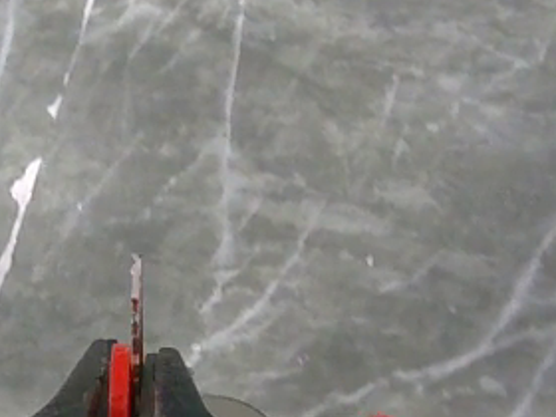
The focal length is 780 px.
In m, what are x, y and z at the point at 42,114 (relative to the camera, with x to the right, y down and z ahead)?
(-0.104, -0.042, 0.338)

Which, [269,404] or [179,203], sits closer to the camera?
[269,404]

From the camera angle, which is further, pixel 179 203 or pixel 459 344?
pixel 179 203

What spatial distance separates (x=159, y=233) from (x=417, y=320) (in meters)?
0.106

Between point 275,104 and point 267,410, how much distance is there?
0.123m

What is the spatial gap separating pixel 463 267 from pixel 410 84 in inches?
2.97

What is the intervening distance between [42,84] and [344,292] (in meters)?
0.162

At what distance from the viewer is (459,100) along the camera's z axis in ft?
1.040

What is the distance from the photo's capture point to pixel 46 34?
1.143 feet

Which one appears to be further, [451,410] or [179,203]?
[179,203]

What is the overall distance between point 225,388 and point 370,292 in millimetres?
66

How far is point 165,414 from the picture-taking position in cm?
10.0

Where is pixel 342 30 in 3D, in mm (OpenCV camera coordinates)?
(25, -72, 331)

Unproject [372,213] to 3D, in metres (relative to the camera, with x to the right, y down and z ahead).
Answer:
(0.035, 0.002, 0.308)

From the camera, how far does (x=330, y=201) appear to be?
0.311 meters

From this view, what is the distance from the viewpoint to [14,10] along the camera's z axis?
354mm

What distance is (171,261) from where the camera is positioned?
1.025 feet

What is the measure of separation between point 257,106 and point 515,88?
9.9 cm

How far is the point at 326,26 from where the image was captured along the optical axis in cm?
33.2

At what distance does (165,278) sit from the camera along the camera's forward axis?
1.019 feet

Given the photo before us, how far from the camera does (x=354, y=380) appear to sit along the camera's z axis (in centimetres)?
29.2
